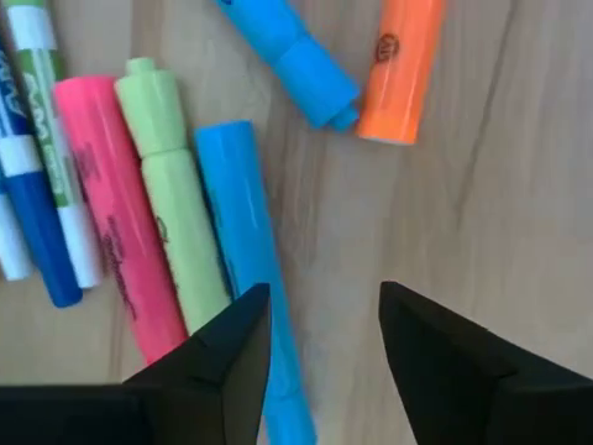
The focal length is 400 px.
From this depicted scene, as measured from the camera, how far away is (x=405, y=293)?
9.7 centimetres

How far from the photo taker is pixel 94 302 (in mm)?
148

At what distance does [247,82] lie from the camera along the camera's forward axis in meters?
0.14

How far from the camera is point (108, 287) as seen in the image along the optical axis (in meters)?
0.15

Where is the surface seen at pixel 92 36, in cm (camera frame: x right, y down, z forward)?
(-6.8, -6.2, 13.0)

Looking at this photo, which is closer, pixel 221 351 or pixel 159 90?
pixel 221 351

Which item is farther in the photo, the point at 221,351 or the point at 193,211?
the point at 193,211

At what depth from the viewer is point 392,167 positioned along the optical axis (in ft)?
0.47

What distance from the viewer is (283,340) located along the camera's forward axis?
138 mm

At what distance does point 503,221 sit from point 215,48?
118mm

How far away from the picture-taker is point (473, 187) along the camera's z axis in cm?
14.4

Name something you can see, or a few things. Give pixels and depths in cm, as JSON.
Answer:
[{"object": "orange marker", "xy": [403, 67], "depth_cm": 11.9}, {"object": "yellow-green marker", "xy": [172, 199], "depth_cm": 12.6}, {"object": "pink marker", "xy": [114, 210], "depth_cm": 12.6}, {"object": "light blue marker", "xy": [250, 249], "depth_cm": 12.8}]

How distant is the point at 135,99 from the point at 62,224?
0.170 ft

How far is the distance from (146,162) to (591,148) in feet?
0.50

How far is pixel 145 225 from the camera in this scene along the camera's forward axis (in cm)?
12.9

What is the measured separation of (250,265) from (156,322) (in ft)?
0.13

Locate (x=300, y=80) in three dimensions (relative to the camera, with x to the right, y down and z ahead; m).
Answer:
(0.001, -0.043, 0.121)
